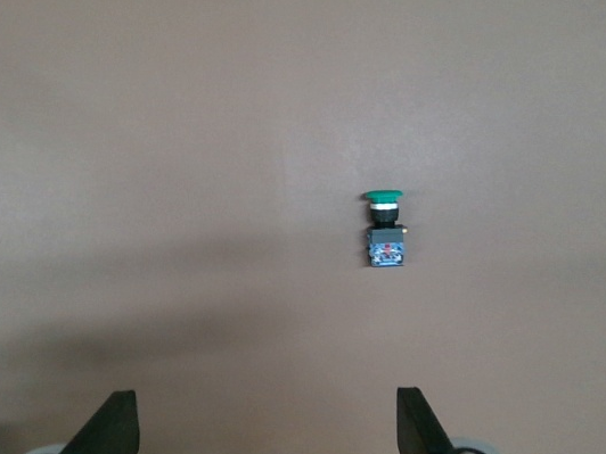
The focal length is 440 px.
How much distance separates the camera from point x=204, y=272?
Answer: Approximately 0.480 m.
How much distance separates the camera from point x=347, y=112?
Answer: Approximately 0.469 m.
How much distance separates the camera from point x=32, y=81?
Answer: Approximately 0.466 m.
